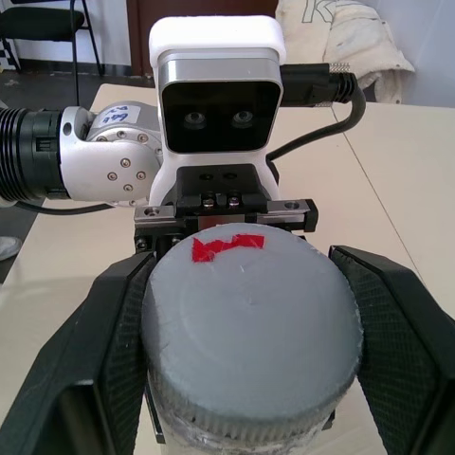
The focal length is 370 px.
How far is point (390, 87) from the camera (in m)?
1.12
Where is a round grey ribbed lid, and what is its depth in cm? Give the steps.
Location: (252, 336)
Edge pixels: (142, 322), (360, 342)
Size in pixels = √((360 - 142)² + (342 - 322)²) = 219 px
Real size ≈ 4.6 cm
Distance from the camera = focal length · real size / size in pixels = 370 · 4.6 / 219 = 7.8 cm
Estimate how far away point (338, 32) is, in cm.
112.1
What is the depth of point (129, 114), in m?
0.21
